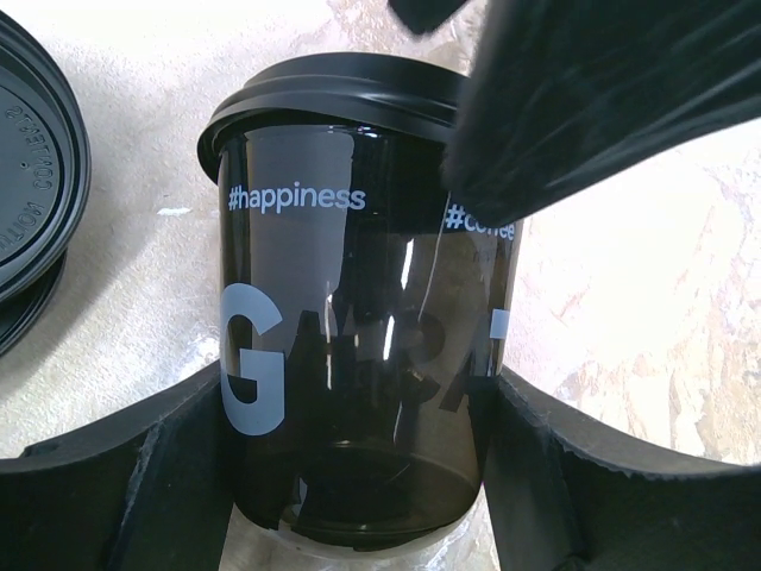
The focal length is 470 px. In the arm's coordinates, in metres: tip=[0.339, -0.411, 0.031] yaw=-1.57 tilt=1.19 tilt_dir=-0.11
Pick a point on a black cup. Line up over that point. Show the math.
Black cup: at (369, 292)
Spot straight below the gripper: (362, 365)
Offset right in the picture ≈ -0.014 m
Offset up in the picture ≈ 0.004 m
Picture right, in the arm's axes = (cos(yaw), sin(yaw)) = (cos(-1.57), sin(-1.57)) = (0.001, -1.000)
Picture up, in the arm's axes = (-sin(yaw), cos(yaw)) = (1.000, 0.001)
Move = offset right × picture right + offset up × picture up = -0.014 × (0.001, -1.000) + 0.004 × (1.000, 0.001) = (0.004, 0.014) m
Target = tip + move = (0.339, -0.411) + (0.004, 0.014) = (0.343, -0.397) m
Length of the move = √(0.004² + 0.014²) = 0.015 m
Lined up already (within 0.02 m)? 0.015 < 0.02, so yes
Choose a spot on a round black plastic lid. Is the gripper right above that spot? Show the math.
Round black plastic lid: at (406, 95)
Spot straight below the gripper: (362, 365)
Offset right in the picture ≈ -0.012 m, after correcting for the viewing angle (in raw pixels, the point is right of the landing spot)
Offset up in the picture ≈ 0.037 m
Picture right, in the arm's axes = (cos(yaw), sin(yaw)) = (cos(-1.57), sin(-1.57)) = (0.001, -1.000)
Picture up, in the arm's axes = (-sin(yaw), cos(yaw)) = (1.000, 0.001)
Move = offset right × picture right + offset up × picture up = -0.012 × (0.001, -1.000) + 0.037 × (1.000, 0.001) = (0.037, 0.012) m
Target = tip + move = (0.339, -0.411) + (0.037, 0.012) = (0.376, -0.399) m
Length of the move = √(0.037² + 0.012²) = 0.039 m
Lined up (within 0.02 m)? 0.039 ≥ 0.02, so no
